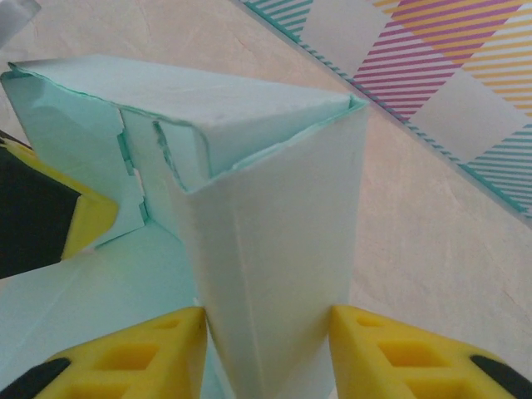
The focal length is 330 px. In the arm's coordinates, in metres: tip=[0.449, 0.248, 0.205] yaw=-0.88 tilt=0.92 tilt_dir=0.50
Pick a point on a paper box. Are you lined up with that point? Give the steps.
Paper box: at (231, 172)
Spot straight below the gripper: (267, 323)
Gap right in the picture ≈ -0.017 m
Gap up in the picture ≈ 0.022 m
Picture right, in the arm's axes = (cos(yaw), sin(yaw)) = (cos(-0.88), sin(-0.88)) = (0.637, -0.771)
Picture up, in the arm's axes = (-sin(yaw), cos(yaw)) = (0.771, 0.637)
Move = gap right · picture right + gap up · picture up = -0.017 · (0.637, -0.771) + 0.022 · (0.771, 0.637) = (0.006, 0.027) m
New position = tip + move = (0.449, 0.248) + (0.006, 0.027) = (0.455, 0.275) m
Distance to move = √(0.006² + 0.027²) = 0.028 m
Lined up (within 0.02 m)? 0.028 ≥ 0.02, so no
